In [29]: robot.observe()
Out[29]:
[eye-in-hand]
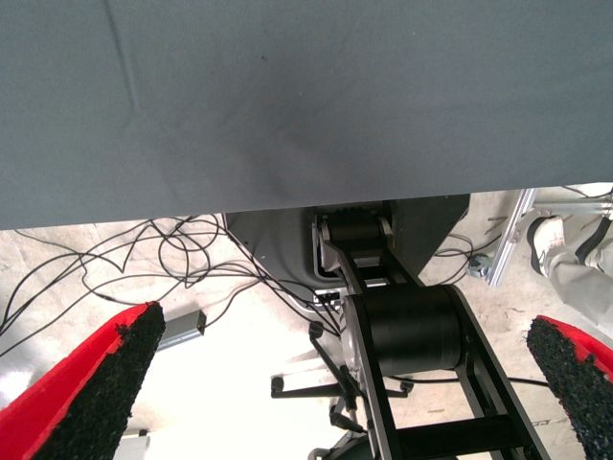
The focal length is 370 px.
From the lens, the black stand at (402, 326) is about 504mm away.
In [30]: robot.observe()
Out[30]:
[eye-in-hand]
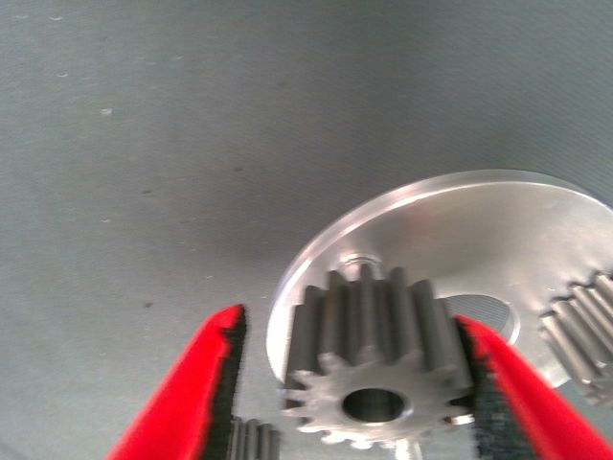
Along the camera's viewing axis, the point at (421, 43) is 89mm out.
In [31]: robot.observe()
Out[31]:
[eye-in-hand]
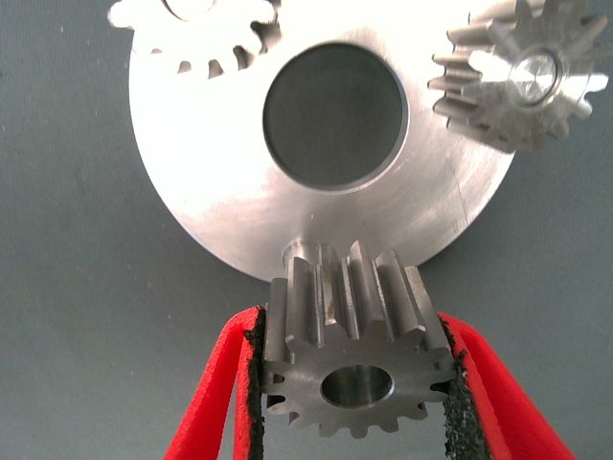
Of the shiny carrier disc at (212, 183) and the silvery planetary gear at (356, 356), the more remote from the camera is the shiny carrier disc.
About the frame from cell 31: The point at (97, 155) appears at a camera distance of 132mm.
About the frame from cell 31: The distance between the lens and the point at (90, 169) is 134mm.
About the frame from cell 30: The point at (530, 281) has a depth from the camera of 124mm.
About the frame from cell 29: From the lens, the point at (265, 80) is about 192mm away.
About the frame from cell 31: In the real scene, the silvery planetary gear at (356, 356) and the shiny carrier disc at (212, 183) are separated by 84mm, point to point.
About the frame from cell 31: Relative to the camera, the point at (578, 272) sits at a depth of 174mm.
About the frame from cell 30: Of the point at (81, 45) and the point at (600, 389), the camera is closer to the point at (81, 45).
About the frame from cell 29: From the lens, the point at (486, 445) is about 386mm away.
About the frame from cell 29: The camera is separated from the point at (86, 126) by 194mm.
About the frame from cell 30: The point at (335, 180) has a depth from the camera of 109mm.
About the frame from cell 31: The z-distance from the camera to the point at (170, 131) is 124mm.
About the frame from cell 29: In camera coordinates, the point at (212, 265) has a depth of 1241mm.
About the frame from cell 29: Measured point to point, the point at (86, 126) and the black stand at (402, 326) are 433mm apart.
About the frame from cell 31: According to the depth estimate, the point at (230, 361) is 76mm from the camera.
